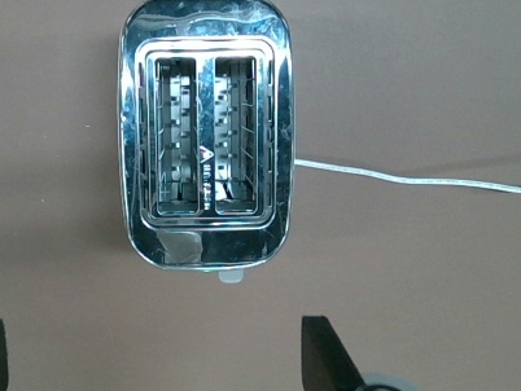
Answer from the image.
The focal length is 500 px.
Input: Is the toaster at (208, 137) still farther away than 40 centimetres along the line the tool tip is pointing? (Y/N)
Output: N
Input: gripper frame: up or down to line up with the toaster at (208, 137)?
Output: up
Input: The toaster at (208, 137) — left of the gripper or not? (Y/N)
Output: N
